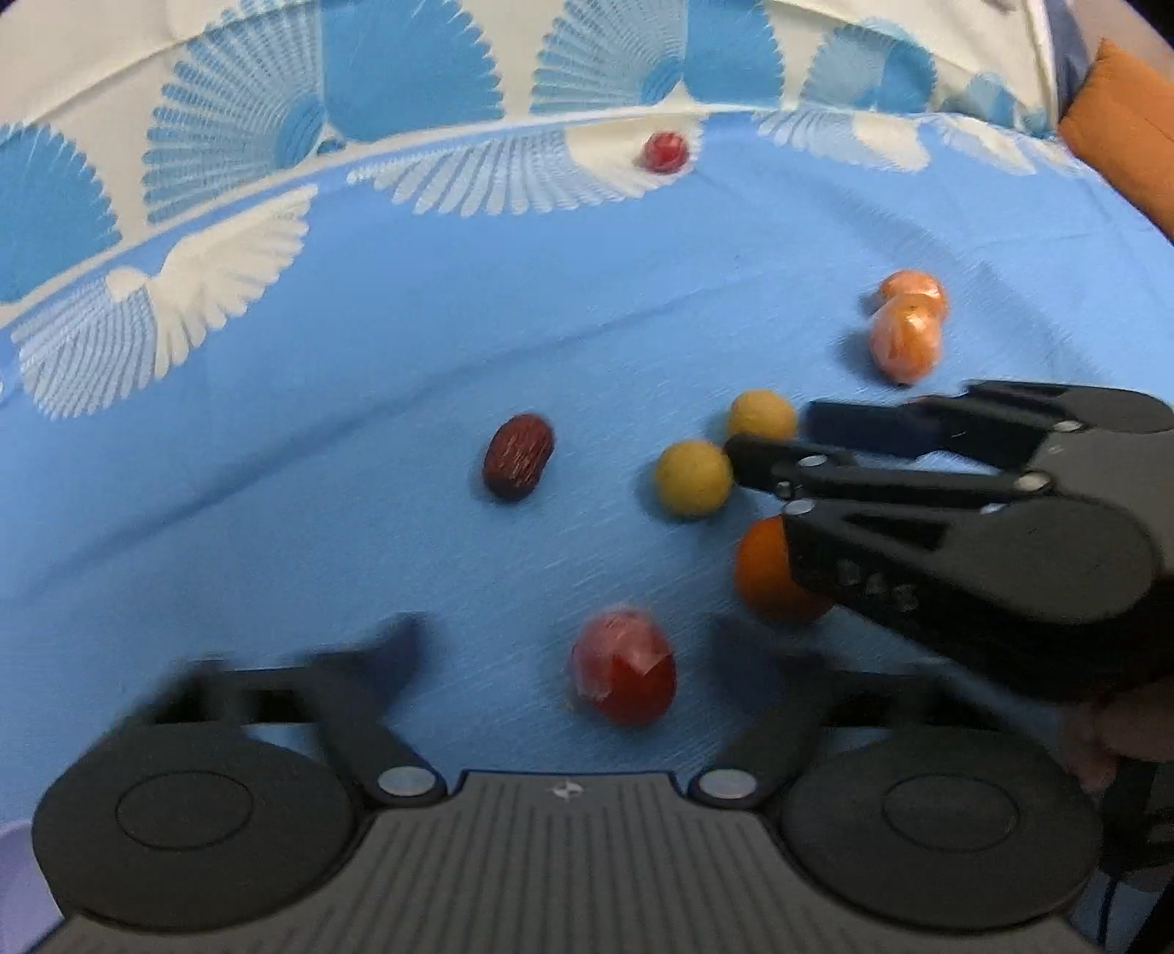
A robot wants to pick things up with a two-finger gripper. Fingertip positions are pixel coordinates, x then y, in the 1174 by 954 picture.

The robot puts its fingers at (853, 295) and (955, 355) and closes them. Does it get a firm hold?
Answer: Yes

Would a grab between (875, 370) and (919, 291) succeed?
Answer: Yes

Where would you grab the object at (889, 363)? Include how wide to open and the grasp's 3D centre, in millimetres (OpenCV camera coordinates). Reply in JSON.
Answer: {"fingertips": [[859, 304], [949, 355]], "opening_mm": 53, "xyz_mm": [165, -80, 225]}

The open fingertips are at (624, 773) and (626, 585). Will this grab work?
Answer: Yes

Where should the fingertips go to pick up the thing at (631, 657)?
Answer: [[536, 650], [707, 699]]

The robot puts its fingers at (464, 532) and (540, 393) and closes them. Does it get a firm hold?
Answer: Yes

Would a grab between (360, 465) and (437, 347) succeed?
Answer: No

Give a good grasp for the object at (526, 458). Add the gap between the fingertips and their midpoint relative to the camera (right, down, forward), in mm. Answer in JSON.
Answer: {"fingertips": [[468, 445], [575, 480]], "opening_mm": 42, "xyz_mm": [-18, -10, 191]}

